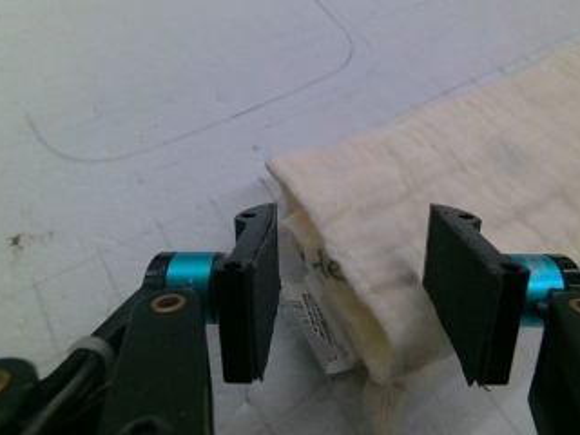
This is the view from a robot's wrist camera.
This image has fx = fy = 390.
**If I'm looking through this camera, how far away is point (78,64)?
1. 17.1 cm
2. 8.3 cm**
1

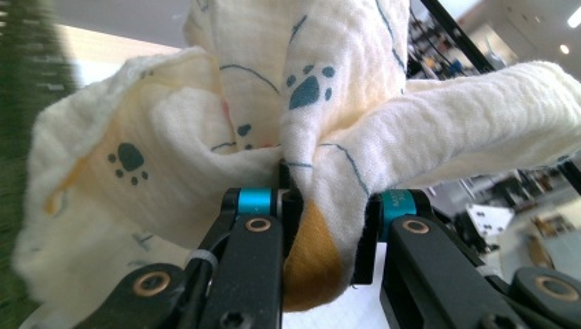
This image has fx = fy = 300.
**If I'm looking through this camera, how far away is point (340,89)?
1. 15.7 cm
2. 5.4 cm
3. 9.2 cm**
3

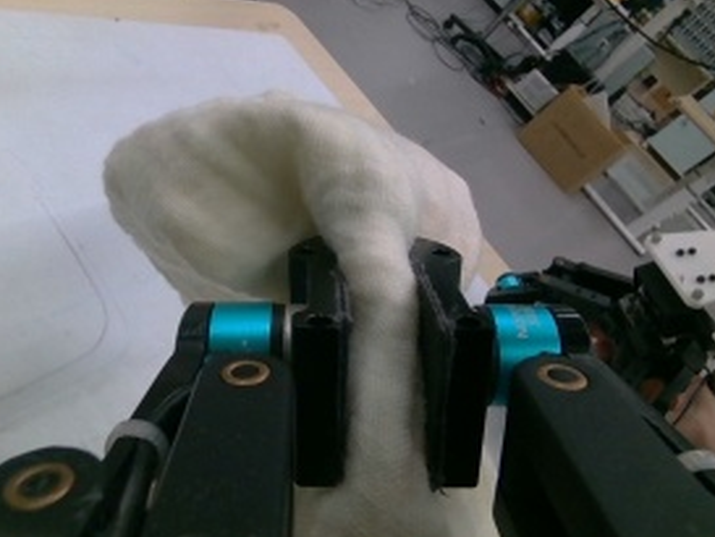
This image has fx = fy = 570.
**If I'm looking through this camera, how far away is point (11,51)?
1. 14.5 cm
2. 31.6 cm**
2

